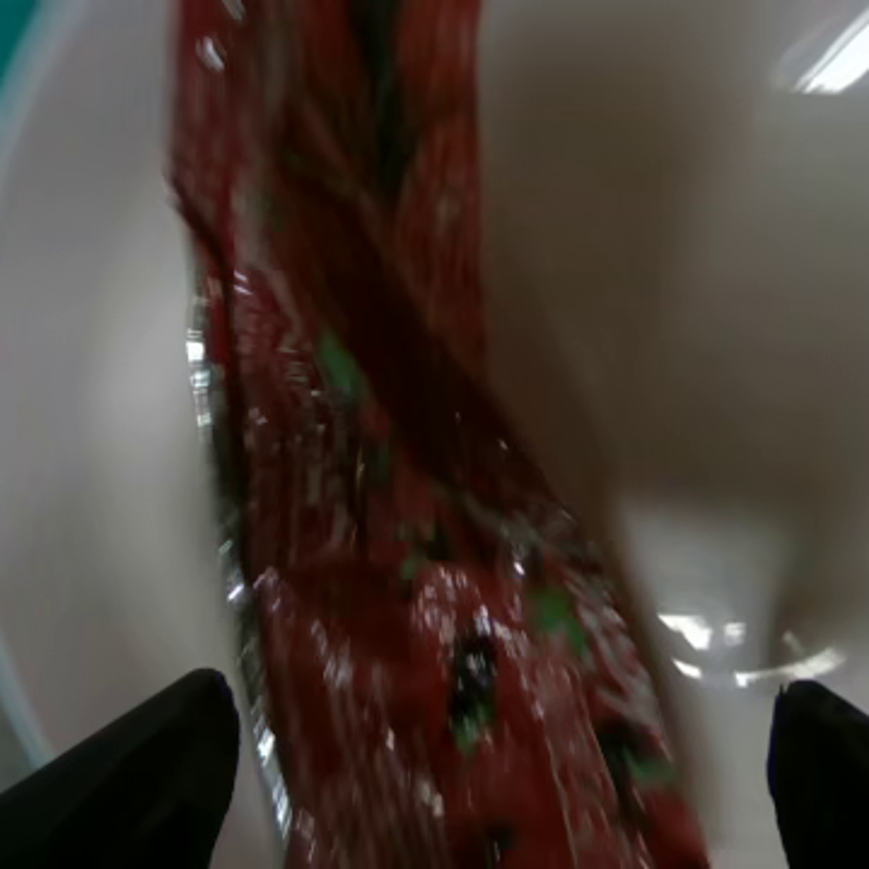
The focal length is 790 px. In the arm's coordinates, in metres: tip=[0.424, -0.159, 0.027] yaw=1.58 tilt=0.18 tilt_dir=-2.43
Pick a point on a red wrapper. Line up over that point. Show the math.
Red wrapper: at (433, 604)
Going straight down, the gripper lands at: (507, 670)
Error right in the image ≈ -0.010 m
Error up in the image ≈ 0.008 m
Image right, in the arm's axes = (cos(yaw), sin(yaw)) = (cos(1.58), sin(1.58)) = (-0.009, 1.000)
Image up, in the arm's axes = (-sin(yaw), cos(yaw)) = (-1.000, -0.009)
Move = error right * image right + error up * image up = -0.010 * (-0.009, 1.000) + 0.008 * (-1.000, -0.009) = (-0.008, -0.010) m
New position = tip + move = (0.424, -0.159) + (-0.008, -0.010) = (0.416, -0.169) m
Length of the move = sqrt((-0.008)^2 + (-0.010)^2) = 0.013 m
Lined up before moving (within 0.02 m)? 0.013 < 0.02, so yes
